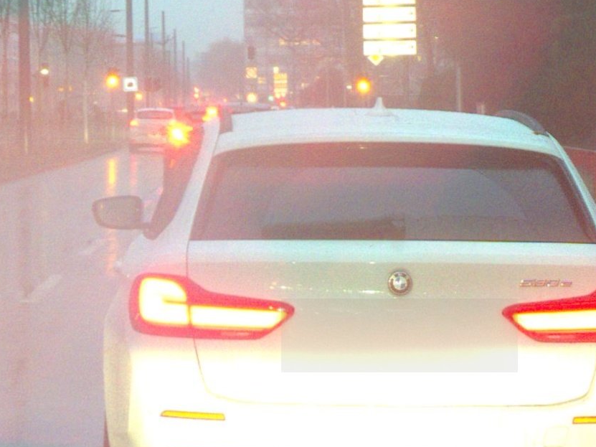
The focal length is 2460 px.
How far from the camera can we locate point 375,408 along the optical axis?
7115 millimetres

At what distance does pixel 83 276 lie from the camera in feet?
23.5

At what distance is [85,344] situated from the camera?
7082 millimetres

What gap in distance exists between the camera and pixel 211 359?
23.5ft

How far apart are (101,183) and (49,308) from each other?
0.40 metres

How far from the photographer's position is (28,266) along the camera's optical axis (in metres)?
7.14

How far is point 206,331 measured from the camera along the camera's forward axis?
7.12 m

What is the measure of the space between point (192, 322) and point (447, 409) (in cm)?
78

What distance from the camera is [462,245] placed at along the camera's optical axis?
716cm

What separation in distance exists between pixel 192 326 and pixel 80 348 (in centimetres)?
34

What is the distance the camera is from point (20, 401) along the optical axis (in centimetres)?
695

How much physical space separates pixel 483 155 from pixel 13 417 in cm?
157

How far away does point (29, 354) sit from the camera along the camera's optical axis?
707 cm

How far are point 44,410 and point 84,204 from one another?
608 mm

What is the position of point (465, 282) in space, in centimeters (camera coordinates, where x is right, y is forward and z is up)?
(48, 715, -17)

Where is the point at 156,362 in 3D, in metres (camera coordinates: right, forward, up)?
(-0.41, 7.17, -0.40)

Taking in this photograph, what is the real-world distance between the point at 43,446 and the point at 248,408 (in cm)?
60

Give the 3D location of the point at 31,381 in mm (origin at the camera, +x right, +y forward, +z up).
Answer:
(-766, 7063, -452)
